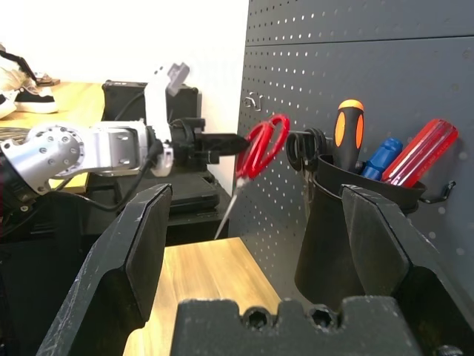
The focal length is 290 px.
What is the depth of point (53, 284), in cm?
81.8
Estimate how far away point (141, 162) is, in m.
0.315
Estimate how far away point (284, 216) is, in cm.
49.4
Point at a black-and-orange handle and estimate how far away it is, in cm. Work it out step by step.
Location: (349, 122)
Edges: (334, 133), (362, 136)
Size in pixels = sqrt((362 - 334)^2 + (136 - 133)^2) = 28 px
True size: about 2.4 cm
Depth = focal length * true size / size in pixels = 290 * 2.4 / 28 = 24.9 cm
